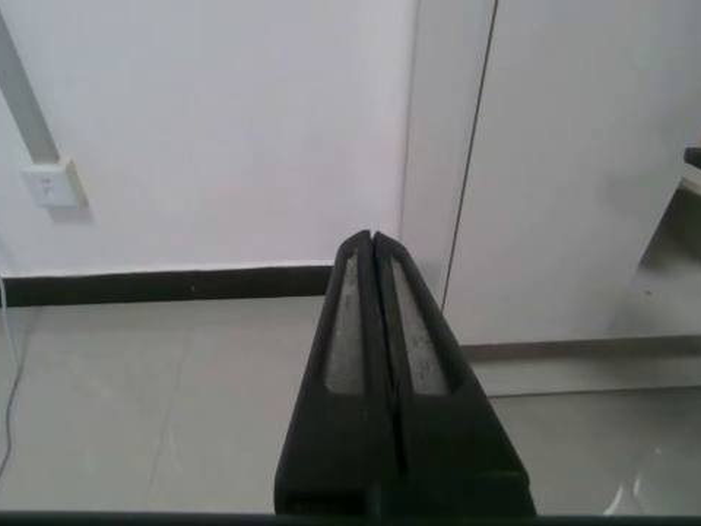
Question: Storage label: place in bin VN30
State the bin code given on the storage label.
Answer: Bin VN30

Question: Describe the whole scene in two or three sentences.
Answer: A closed black gripper with grey pads points forward in an indoor space with a shiny, light-coloured floor. Behind it is a white wall with a dark strip along its base, and to the right is a large, plain white panel. A small white box is fixed to the wall on the left, and a thin cable hangs down near the left edge.

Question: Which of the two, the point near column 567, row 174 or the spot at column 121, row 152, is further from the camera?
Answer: The spot at column 121, row 152 is further.

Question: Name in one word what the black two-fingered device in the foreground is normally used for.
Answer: Gripping

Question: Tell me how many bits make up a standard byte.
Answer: Eight bits

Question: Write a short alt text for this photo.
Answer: A black gripper points towards a white wall and a pale panel above a glossy floor.

